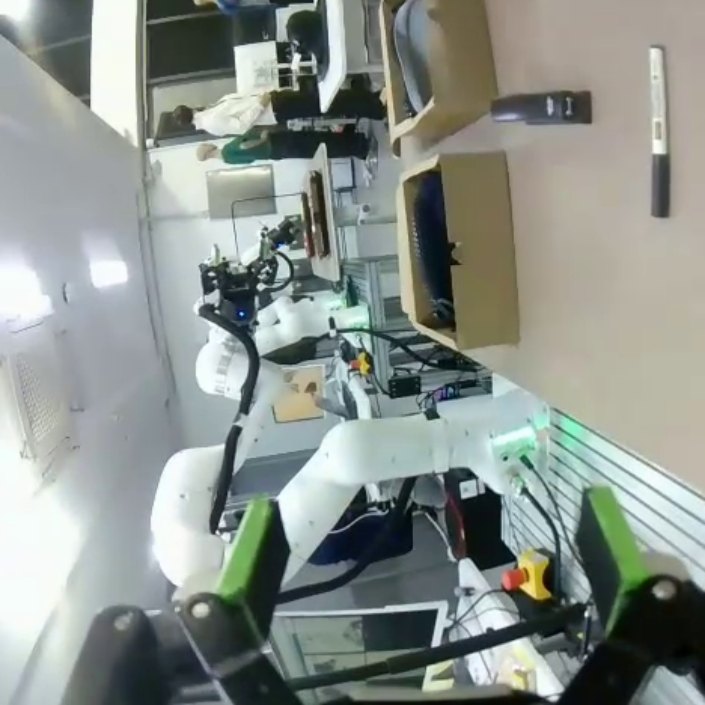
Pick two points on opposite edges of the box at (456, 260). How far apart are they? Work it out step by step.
True size ≈ 23.9 cm
Opposite edges: (449, 153), (462, 350)
Size in the image = √((462 - 449)² + (350 - 153)²) = 197 px
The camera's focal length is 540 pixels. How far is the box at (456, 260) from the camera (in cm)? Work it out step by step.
Depth = focal length × true size / size in the image = 540 × 23.9 / 197 = 65.5 cm
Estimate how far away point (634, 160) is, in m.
0.402
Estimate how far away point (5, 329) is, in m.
2.397
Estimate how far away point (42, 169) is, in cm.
297.5
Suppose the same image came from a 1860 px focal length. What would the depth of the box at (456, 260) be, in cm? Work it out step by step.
Depth = focal length × true size / size in the image = 1860 × 23.9 / 197 = 225.7 cm
